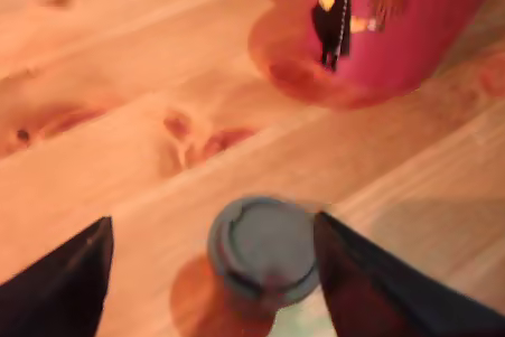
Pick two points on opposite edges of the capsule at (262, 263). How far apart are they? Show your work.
True size: about 3.4 cm
Edge pixels: (259, 196), (265, 307)
Size in pixels = sqrt((265 - 259)^2 + (307 - 196)^2) = 111 px
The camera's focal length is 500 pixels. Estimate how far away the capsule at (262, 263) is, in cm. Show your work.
Depth = focal length * true size / size in pixels = 500 * 3.4 / 111 = 15.3 cm
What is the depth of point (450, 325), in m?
0.075
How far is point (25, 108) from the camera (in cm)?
24.0
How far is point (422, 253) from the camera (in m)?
0.200
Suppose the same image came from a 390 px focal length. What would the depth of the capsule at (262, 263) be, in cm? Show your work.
Depth = focal length * true size / size in pixels = 390 * 3.4 / 111 = 11.9 cm
